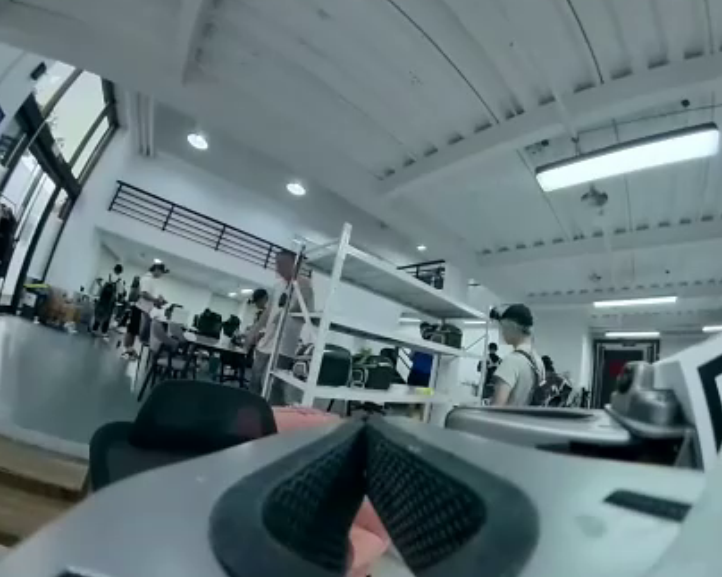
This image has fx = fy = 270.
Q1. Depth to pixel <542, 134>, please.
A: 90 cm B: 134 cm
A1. B

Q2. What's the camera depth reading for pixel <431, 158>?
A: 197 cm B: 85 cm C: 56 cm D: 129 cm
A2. A

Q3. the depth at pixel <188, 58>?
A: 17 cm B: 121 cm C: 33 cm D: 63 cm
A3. B

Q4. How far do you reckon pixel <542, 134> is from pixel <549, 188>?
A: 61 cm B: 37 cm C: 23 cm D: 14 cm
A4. B

